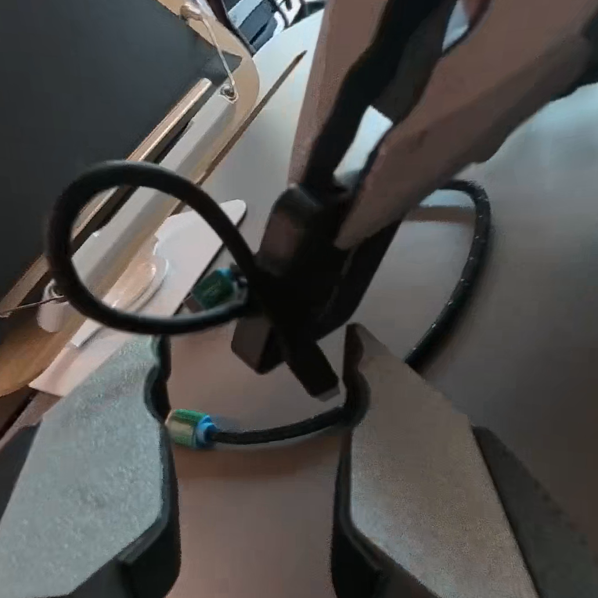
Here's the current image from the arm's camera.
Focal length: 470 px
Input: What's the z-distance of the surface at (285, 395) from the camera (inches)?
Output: 9.5
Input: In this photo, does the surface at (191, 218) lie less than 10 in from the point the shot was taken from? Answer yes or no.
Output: No
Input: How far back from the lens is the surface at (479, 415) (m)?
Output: 0.182
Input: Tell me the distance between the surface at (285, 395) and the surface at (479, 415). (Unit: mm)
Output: 97
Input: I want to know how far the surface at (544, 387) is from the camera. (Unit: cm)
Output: 17.9
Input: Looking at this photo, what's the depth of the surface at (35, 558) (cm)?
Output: 5.9
